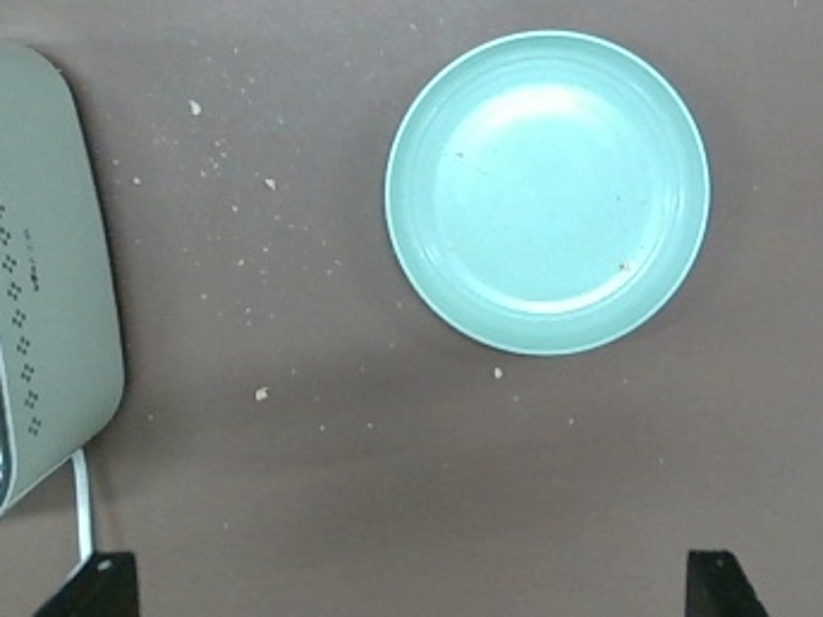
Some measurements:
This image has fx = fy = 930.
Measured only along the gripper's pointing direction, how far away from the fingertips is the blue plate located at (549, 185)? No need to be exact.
17 inches

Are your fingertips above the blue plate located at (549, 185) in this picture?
no

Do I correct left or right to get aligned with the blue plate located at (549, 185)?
right

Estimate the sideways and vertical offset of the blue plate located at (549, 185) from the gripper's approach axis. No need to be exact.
2 inches to the right; 2 inches up

